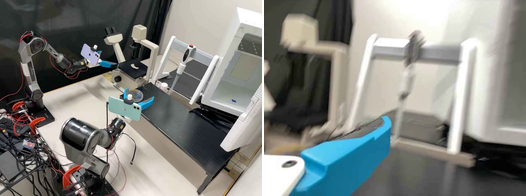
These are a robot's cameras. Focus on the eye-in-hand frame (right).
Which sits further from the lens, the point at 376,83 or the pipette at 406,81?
The point at 376,83
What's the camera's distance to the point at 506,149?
40.4 cm
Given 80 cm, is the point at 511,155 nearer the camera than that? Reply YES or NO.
YES
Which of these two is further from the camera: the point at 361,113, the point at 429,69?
The point at 429,69
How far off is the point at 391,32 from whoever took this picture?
124.0 cm
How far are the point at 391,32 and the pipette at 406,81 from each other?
88.4 cm
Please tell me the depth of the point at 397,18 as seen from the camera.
123.1 cm
